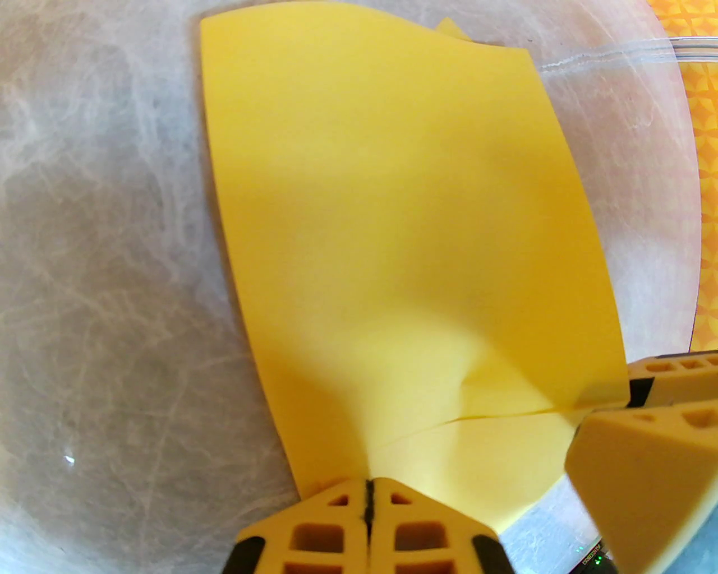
- So how far away from us is the spot at (x=462, y=46) in this picture, in centimeters? Just the number.
= 8.4
- the depth at the spot at (x=627, y=266), in centimeters? Just the number.
= 16.3
- Work out which of the spot at (x=527, y=13) and the spot at (x=410, y=132) is closer to the camera.
= spot at (x=410, y=132)
